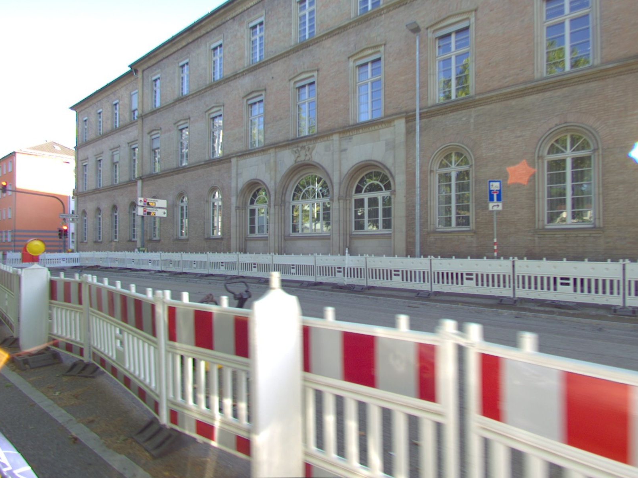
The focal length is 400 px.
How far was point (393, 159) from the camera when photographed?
14.6 m

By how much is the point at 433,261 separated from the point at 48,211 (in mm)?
51304

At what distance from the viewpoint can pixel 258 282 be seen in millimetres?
15198

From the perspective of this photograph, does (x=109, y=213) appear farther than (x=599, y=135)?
Yes

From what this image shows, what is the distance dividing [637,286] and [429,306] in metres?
4.35

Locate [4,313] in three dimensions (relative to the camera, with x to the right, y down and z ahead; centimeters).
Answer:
(-515, 119, 635)

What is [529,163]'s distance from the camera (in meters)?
11.8

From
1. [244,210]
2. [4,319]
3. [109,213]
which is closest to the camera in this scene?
[4,319]

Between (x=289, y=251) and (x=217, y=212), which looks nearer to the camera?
(x=289, y=251)

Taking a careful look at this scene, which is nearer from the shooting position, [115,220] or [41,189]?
[115,220]

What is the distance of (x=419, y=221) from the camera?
13.6 meters

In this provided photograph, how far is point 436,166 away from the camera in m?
13.7

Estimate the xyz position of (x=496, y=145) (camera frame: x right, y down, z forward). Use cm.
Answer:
(542, -277, 1239)

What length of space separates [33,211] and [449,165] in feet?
165

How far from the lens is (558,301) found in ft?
32.1

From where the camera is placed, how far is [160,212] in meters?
23.7

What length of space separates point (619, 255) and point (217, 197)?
17.5 m

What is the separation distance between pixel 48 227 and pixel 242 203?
131ft

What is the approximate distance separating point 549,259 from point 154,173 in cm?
2339

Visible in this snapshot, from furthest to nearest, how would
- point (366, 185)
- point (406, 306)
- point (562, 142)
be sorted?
point (366, 185)
point (562, 142)
point (406, 306)

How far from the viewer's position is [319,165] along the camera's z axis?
1681 centimetres

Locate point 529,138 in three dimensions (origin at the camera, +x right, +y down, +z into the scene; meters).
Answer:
(6.12, -2.87, 11.82)

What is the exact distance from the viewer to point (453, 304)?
10342 mm
